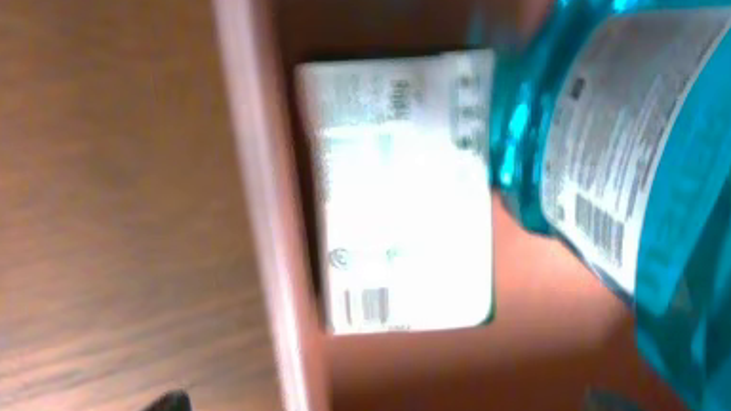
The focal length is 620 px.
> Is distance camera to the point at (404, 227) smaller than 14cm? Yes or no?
no
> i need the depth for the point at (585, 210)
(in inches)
around 5.4in
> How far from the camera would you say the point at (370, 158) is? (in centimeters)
around 17.7cm
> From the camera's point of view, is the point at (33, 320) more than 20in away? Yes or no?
no
